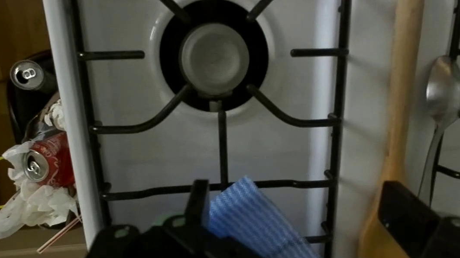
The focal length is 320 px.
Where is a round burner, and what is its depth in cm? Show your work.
Position in the image: (215, 48)
Edge pixels: (159, 55), (268, 55)
Apparent size = 268 - 159 = 109 px
Actual size: about 10.1 cm
Distance from the camera = focal length * actual size / apparent size = 320 * 10.1 / 109 = 29.7 cm
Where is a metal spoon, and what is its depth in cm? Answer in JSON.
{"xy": [445, 91], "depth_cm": 29.6}
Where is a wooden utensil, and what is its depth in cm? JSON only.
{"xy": [380, 250], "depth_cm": 33.6}
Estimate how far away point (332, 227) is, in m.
0.34
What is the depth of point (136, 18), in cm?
27.7
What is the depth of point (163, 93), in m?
0.30
